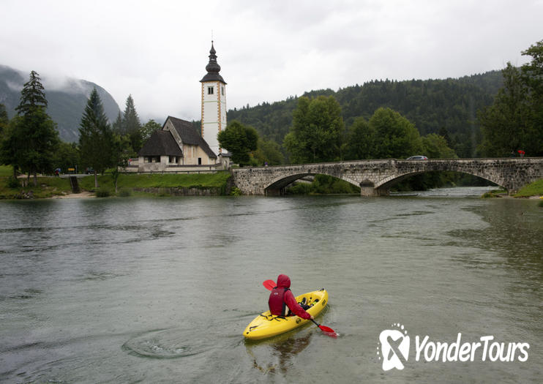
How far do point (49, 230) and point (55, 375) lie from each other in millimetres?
20935

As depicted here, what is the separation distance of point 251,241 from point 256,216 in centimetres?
1271

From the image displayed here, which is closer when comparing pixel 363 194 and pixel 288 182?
pixel 363 194

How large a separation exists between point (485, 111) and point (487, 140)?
3961mm

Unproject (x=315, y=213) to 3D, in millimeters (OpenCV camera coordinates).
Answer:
(3560, 1707, 34250)

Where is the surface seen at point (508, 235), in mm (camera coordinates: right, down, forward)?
(10942, 2023, 19625)

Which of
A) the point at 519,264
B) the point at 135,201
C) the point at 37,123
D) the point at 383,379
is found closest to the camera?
the point at 383,379

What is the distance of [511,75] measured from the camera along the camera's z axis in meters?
53.6

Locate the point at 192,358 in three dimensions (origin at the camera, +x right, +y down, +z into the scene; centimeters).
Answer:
(-141, 295, 755)

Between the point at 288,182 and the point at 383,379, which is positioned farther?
the point at 288,182

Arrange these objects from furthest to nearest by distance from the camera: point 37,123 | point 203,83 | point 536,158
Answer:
point 203,83 > point 37,123 > point 536,158

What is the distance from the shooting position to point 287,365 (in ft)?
23.5

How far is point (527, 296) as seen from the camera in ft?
34.3

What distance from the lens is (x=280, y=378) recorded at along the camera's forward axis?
6.68 m

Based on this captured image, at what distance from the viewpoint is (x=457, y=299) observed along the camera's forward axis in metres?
10.4

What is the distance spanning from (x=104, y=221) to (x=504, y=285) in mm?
25987

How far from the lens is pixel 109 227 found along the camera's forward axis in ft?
88.0

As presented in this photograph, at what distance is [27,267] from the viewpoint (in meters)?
15.3

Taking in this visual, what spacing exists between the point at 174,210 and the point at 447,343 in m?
33.3

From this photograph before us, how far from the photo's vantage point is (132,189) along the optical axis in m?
65.6

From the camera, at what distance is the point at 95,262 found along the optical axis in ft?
52.3

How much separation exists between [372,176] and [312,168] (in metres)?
8.84

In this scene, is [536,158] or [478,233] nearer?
[478,233]
